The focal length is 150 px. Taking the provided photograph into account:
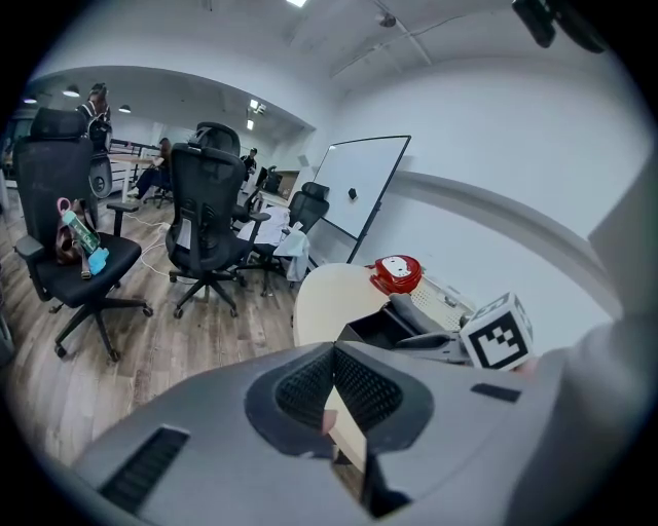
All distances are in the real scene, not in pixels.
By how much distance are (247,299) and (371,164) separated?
5.036ft

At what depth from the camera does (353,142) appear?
1341 mm

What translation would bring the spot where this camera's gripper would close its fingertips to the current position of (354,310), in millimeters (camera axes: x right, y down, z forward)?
(55, 73, 289)

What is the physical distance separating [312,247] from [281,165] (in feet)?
9.79

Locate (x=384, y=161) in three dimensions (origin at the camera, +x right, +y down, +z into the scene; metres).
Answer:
(0.408, -0.776, 1.022)

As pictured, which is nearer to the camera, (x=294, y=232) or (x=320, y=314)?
(x=320, y=314)

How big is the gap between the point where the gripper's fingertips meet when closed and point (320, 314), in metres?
0.23

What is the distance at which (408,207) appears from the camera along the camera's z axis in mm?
1107

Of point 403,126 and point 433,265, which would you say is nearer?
point 433,265

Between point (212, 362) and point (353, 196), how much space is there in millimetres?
1487

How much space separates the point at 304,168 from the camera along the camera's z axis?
2.43 meters

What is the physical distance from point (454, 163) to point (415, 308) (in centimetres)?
102.9

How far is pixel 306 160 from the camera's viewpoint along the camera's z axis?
7.366 feet

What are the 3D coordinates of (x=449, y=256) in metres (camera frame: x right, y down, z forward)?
(0.762, -0.046, 0.847)

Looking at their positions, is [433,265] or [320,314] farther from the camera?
[433,265]

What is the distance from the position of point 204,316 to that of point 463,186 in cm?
189.5

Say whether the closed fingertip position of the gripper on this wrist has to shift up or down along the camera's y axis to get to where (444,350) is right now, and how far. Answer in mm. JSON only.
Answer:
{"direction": "down", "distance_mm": 60}

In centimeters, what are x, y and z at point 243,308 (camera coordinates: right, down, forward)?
(-69.2, 36.1, 111.2)

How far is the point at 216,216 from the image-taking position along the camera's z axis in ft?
2.25

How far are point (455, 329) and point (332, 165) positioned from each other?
1.78 meters

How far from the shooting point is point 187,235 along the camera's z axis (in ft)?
2.14

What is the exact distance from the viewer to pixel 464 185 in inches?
27.87

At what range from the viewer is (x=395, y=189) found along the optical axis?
1.21m

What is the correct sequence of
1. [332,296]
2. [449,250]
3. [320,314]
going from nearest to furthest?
[320,314] < [332,296] < [449,250]

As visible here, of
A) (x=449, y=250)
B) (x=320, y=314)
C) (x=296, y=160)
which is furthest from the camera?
(x=296, y=160)

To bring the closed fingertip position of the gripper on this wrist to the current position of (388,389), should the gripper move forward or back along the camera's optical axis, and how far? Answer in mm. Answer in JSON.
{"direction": "back", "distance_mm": 50}

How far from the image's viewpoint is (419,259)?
100.6cm
